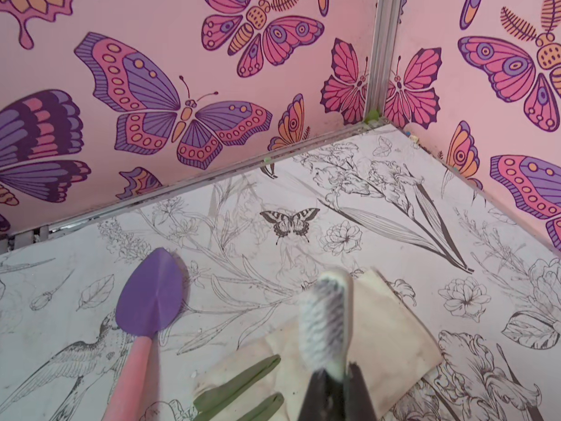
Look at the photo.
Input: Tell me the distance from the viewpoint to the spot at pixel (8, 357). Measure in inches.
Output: 14.9
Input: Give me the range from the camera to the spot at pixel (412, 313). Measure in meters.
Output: 0.351
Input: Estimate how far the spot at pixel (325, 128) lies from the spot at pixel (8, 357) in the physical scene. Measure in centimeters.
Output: 58.0
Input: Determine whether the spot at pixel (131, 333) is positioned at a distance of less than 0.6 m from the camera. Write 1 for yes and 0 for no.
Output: 1
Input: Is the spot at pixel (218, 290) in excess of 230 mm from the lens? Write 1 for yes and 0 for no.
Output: 1
